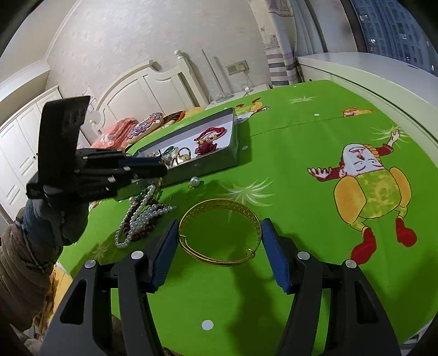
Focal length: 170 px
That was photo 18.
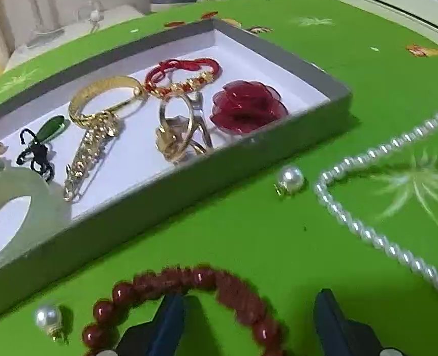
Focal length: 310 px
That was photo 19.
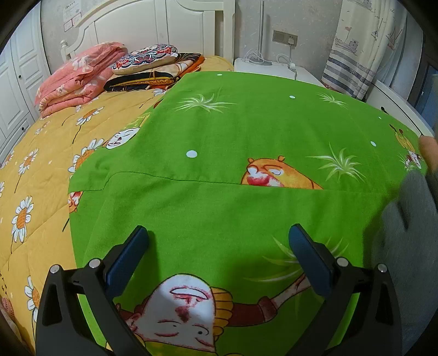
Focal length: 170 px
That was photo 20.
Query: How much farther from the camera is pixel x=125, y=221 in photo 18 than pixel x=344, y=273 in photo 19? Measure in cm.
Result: 11.5 cm
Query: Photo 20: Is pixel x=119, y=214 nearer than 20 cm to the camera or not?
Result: yes
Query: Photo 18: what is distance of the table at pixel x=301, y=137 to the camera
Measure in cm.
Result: 22.0 cm
